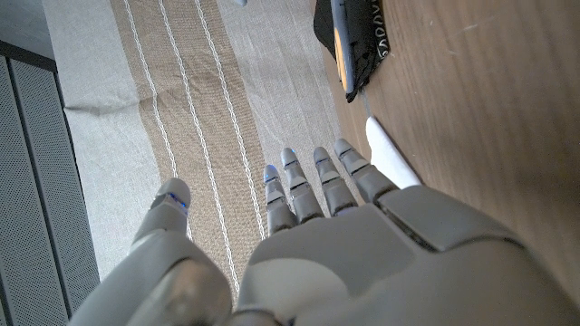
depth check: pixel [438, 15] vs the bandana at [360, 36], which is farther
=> bandana at [360, 36]
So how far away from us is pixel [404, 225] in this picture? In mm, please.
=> 63
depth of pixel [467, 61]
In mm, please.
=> 105
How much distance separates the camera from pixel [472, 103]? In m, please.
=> 0.108
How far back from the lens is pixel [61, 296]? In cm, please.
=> 97.4
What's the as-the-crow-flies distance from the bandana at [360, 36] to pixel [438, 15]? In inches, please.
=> 2.8
